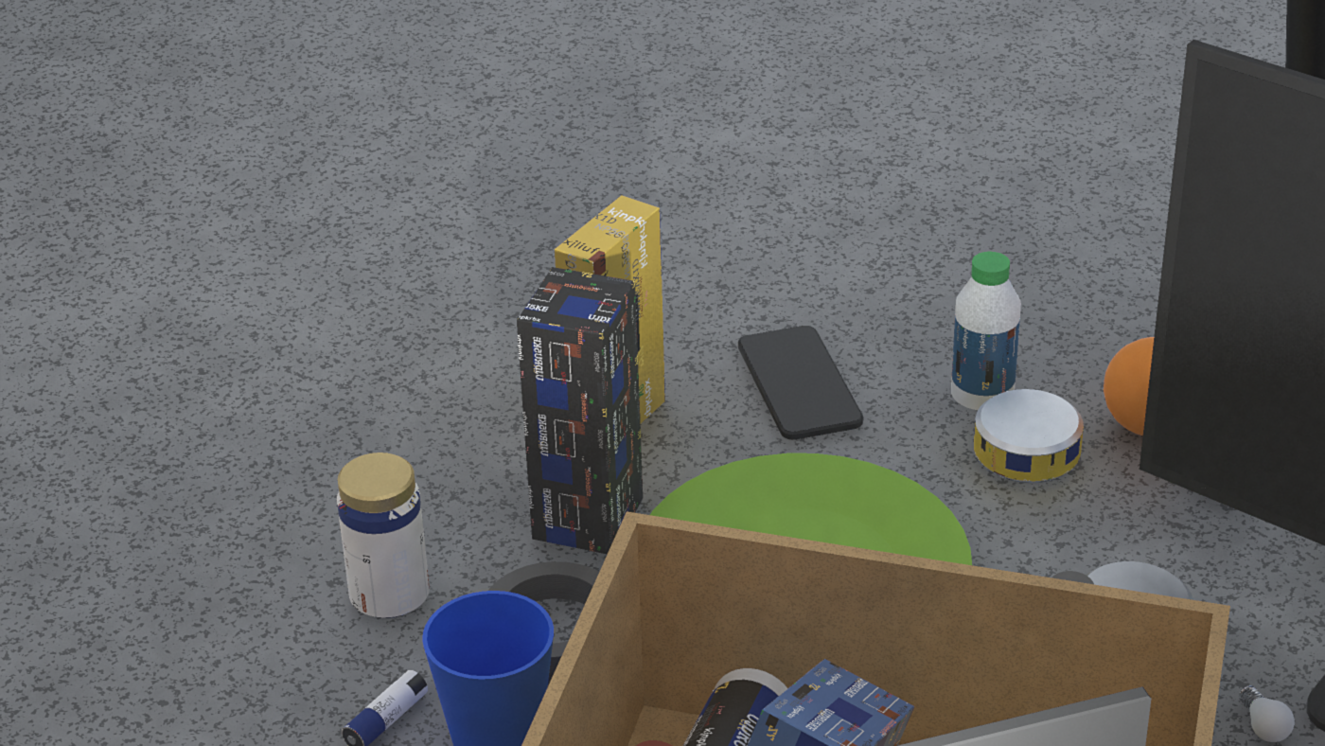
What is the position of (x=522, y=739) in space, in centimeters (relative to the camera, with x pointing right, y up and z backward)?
(-9.6, -25.2, -171.2)

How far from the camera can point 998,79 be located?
2.48m

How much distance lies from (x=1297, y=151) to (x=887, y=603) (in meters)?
0.40

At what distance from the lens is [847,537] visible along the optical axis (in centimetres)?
190.9

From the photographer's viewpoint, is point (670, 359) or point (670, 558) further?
point (670, 359)

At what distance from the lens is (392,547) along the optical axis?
180.7cm

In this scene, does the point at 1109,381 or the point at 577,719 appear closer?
the point at 577,719

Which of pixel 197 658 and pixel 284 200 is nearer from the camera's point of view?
pixel 197 658

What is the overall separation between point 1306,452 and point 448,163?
956mm

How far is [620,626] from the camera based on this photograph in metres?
1.66

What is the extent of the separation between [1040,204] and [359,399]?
66.2cm

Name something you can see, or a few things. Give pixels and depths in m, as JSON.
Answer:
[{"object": "battery", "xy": [385, 709], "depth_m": 1.746}, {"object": "bottle", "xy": [985, 332], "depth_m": 1.996}]

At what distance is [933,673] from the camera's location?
5.495 feet

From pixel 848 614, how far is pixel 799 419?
0.38 meters

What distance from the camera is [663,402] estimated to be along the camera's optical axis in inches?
81.13

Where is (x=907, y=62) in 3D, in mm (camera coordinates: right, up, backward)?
(247, 313, -2514)

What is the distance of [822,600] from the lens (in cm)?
166.4

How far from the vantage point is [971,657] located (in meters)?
1.66
